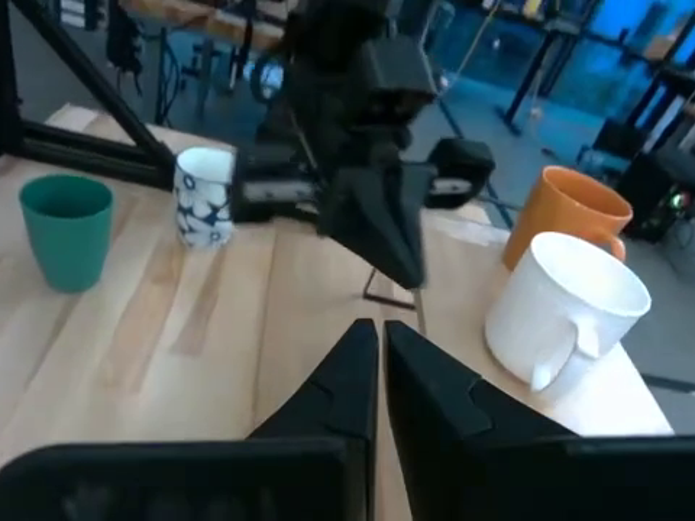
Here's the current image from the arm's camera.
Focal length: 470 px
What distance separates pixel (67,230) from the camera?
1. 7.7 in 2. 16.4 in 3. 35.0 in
2

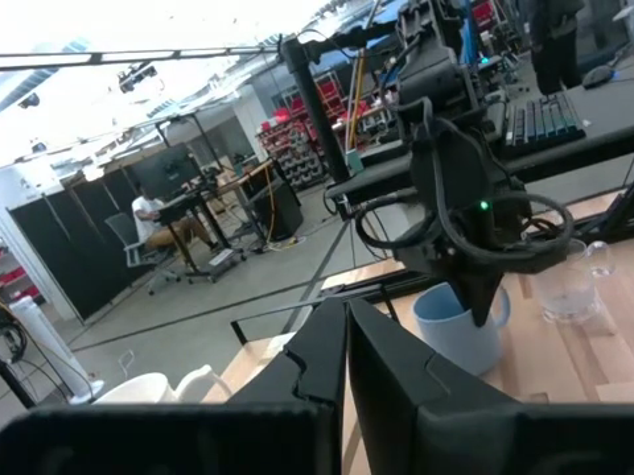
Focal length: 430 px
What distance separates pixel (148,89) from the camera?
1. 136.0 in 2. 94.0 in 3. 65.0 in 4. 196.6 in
4

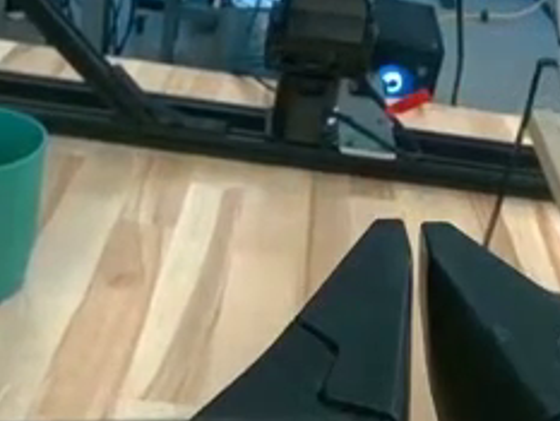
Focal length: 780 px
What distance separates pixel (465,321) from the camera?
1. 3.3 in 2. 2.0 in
1

